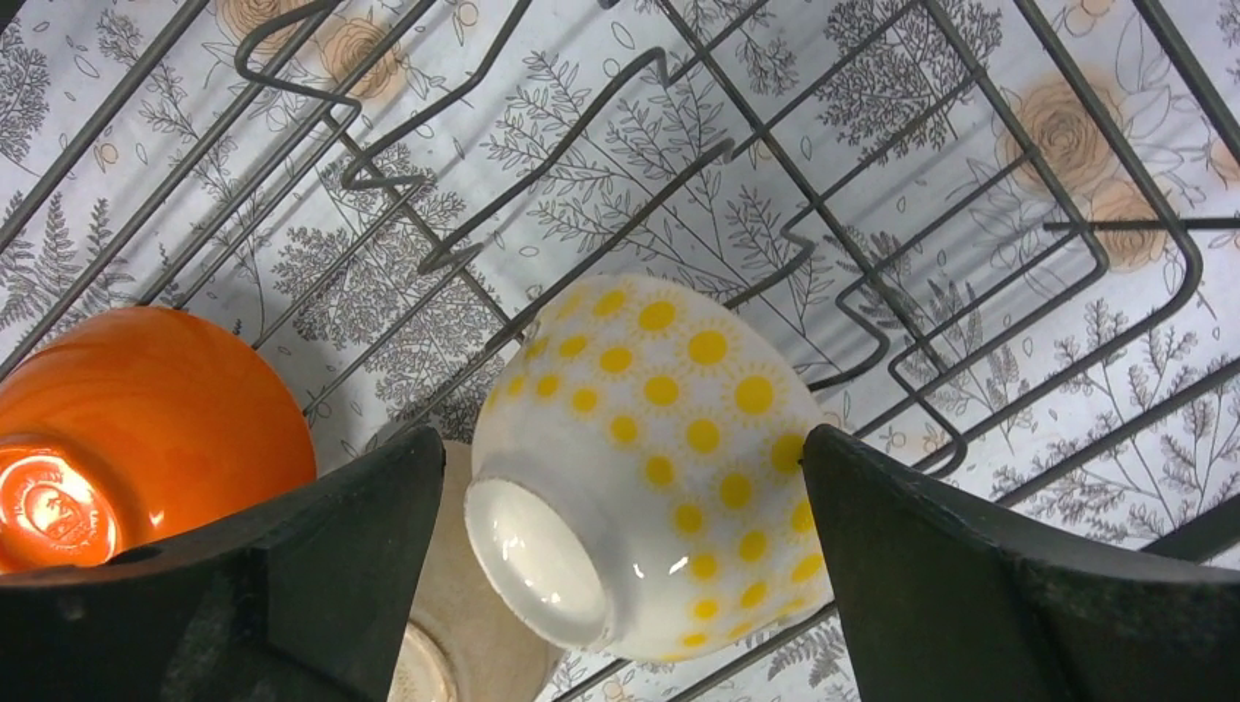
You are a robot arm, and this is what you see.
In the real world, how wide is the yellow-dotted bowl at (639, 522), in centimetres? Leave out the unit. 8
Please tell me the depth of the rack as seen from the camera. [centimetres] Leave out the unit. 24
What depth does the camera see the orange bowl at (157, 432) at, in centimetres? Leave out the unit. 21
